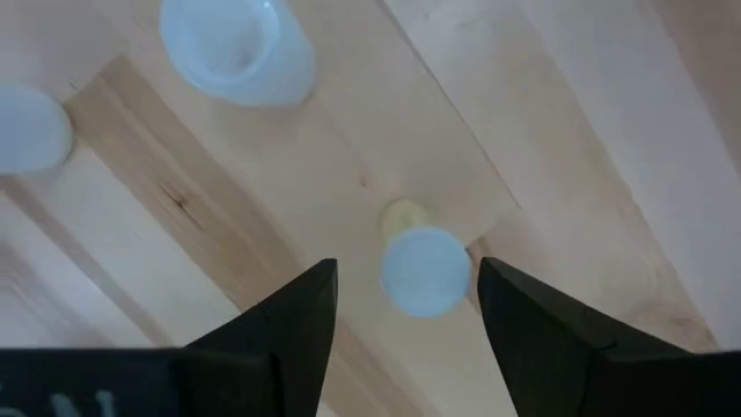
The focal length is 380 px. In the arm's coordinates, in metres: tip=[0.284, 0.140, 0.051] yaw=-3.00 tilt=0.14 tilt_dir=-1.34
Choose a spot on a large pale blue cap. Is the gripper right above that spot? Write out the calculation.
Large pale blue cap: pixel (425, 268)
Spot straight below the gripper: (409, 274)
Gap right in the image ≈ 0.004 m
Gap up in the image ≈ 0.002 m
Image right, in the arm's axes = (cos(yaw), sin(yaw)) = (cos(-3.00), sin(-3.00)) = (-0.990, -0.141)
Image up, in the arm's axes = (-sin(yaw), cos(yaw)) = (0.141, -0.990)
Move = gap right × image right + gap up × image up = 0.004 × (-0.990, -0.141) + 0.002 × (0.141, -0.990) = (-0.004, -0.003) m
Target = tip + move = (0.284, 0.140) + (-0.004, -0.003) = (0.280, 0.137) m
Distance to move = √((-0.004)² + (-0.003)²) = 0.005 m
Lined up (within 0.02 m)? 0.005 < 0.02, so yes
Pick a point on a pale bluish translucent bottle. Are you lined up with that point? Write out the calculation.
Pale bluish translucent bottle: pixel (240, 51)
Spot straight below the gripper: (409, 274)
Gap right in the image ≈ -0.047 m
Gap up in the image ≈ 0.062 m
Image right, in the arm's axes = (cos(yaw), sin(yaw)) = (cos(-3.00), sin(-3.00)) = (-0.990, -0.141)
Image up, in the arm's axes = (-sin(yaw), cos(yaw)) = (0.141, -0.990)
Move = gap right × image right + gap up × image up = -0.047 × (-0.990, -0.141) + 0.062 × (0.141, -0.990) = (0.055, -0.055) m
Target = tip + move = (0.284, 0.140) + (0.055, -0.055) = (0.339, 0.085) m
Distance to move = √(0.055² + (-0.055)²) = 0.078 m
Lined up (within 0.02 m)? 0.078 ≥ 0.02, so no
